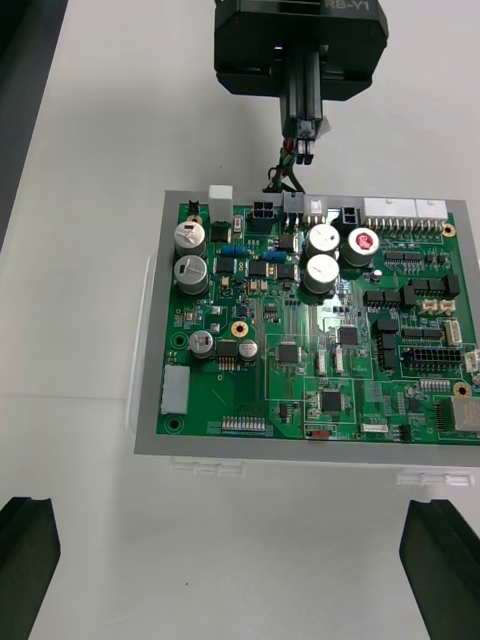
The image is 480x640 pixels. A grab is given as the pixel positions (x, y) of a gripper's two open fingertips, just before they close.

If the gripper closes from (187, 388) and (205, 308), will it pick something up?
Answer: Yes

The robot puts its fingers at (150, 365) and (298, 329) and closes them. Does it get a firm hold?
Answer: No

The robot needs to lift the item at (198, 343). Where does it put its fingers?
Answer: [[158, 338], [291, 361]]

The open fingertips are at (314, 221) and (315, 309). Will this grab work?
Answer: Yes

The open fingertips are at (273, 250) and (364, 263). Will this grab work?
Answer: No

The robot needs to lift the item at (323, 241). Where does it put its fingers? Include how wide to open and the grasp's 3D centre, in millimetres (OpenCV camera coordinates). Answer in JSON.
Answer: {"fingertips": [[312, 311], [323, 219]], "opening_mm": 60, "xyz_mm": [48, -33, 226]}

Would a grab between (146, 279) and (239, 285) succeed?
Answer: Yes

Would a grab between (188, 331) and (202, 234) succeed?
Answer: No

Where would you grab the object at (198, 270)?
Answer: [[153, 273], [233, 287]]

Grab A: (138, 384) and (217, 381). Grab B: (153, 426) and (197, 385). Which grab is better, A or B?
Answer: A

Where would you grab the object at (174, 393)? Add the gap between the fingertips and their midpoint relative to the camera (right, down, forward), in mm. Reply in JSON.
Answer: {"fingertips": [[144, 390], [210, 390]], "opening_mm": 35, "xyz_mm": [-30, 36, 205]}

